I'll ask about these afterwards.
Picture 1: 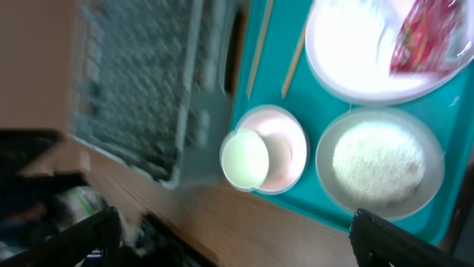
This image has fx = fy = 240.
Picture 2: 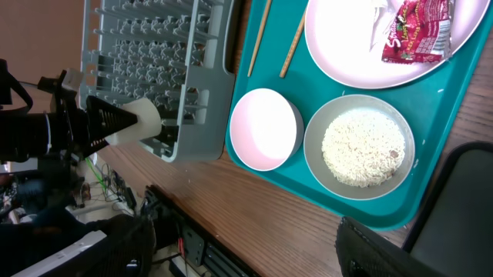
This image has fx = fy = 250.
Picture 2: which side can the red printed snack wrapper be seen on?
right
